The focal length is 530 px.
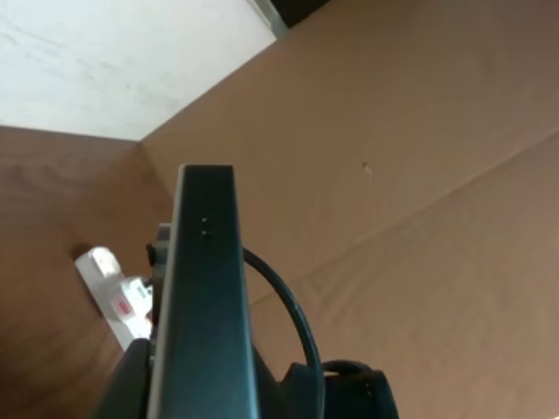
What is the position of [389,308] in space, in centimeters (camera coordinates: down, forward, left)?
(17.4, 98.7, -18.9)

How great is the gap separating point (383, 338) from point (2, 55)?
2.556ft

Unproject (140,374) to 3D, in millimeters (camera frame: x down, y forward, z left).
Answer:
(24, 76, 21)

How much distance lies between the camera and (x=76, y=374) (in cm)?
55.6

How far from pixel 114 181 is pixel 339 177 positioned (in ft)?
1.335

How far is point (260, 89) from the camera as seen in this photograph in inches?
39.86

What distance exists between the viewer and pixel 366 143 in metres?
0.972

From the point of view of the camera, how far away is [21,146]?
2.256 ft

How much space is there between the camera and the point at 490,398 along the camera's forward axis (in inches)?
37.91

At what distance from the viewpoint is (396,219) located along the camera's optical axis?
38.22 inches

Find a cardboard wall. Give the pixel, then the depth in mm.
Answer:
(451, 133), 940 mm

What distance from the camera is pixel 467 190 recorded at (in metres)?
0.942

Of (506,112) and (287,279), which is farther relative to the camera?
(287,279)

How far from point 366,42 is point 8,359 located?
2.541 ft

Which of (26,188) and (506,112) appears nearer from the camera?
(26,188)

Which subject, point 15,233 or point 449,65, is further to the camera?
point 449,65

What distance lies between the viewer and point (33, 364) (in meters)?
0.504

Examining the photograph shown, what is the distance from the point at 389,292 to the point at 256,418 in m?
0.947
